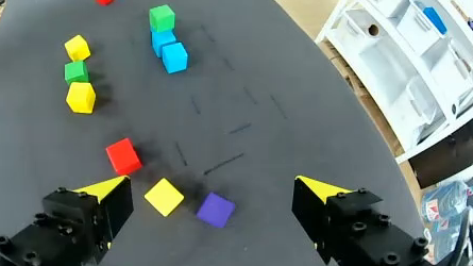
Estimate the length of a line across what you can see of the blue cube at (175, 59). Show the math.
Physical size ≈ 4.2 cm
Edges: (171, 43), (178, 70)
Size in pixels = √((178 − 171)² + (70 − 43)²) = 28 px
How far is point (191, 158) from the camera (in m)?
0.271
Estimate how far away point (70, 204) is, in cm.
6.0
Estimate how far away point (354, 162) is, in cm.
30.8
